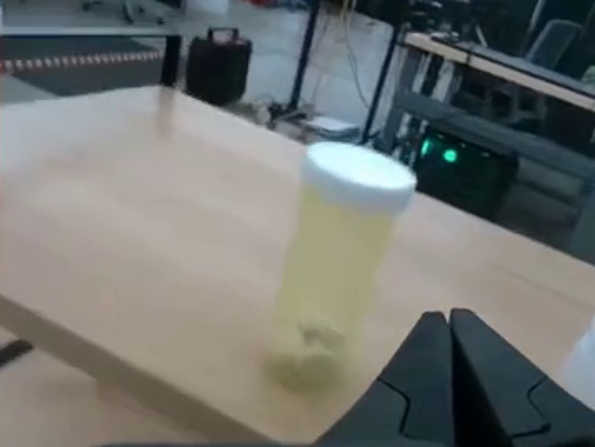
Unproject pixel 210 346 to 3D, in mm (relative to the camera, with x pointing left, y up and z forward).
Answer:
(25, -37, 170)

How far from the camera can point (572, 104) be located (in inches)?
98.10

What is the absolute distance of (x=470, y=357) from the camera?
0.256 feet

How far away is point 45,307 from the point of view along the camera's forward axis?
173mm

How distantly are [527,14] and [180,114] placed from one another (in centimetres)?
339.2

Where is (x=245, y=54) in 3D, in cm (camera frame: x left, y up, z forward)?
(27.0, 94.2, 316.8)

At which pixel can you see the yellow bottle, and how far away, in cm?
(340, 257), 13.6 cm

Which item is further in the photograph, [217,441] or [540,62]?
[540,62]

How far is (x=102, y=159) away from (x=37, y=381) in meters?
0.151

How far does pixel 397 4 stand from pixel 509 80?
69.6 cm

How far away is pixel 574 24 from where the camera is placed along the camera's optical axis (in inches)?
118.58

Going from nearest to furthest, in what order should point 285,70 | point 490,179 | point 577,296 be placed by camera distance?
point 577,296
point 490,179
point 285,70

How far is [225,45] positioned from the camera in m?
3.063

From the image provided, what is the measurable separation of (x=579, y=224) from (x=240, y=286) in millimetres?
3077

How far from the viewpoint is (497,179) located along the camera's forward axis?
2420 mm

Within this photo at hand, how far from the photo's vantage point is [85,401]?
1.090 ft

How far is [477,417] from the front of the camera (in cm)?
7.2

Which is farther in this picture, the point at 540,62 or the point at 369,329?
the point at 540,62
